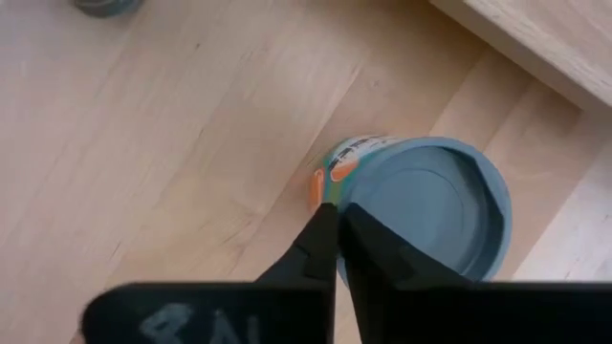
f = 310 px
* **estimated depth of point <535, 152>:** 0.167 metres
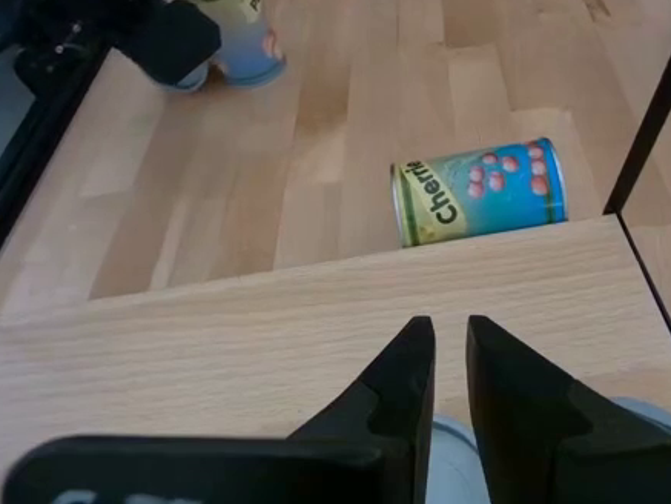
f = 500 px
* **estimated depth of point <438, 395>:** 0.236 metres
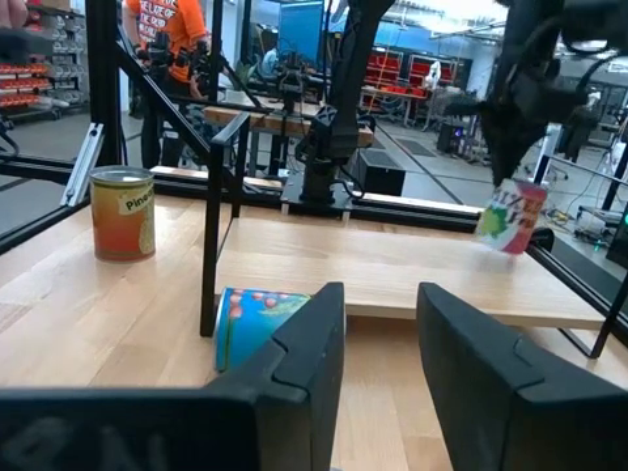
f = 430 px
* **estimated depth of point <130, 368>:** 0.351 metres
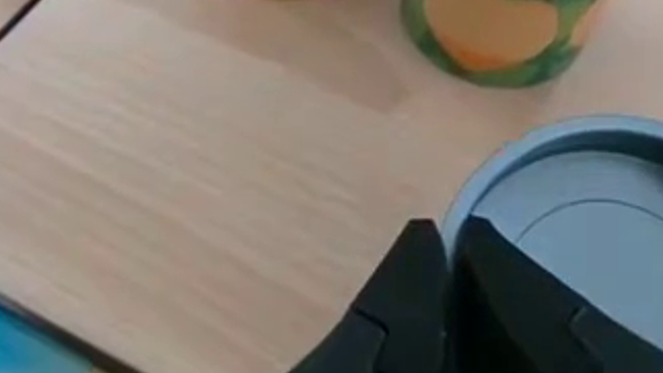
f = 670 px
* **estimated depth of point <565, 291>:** 0.078 metres
